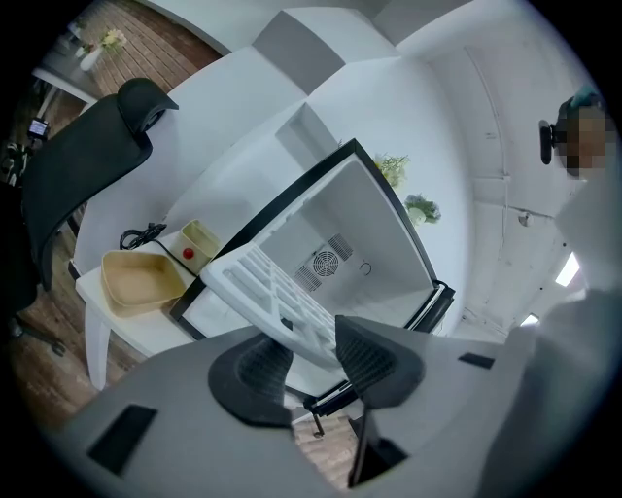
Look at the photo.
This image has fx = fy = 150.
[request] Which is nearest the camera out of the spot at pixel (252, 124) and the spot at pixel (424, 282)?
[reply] the spot at pixel (424, 282)
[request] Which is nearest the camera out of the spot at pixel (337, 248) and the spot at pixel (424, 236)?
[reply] the spot at pixel (337, 248)
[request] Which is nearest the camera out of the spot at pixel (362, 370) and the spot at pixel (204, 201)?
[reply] the spot at pixel (362, 370)
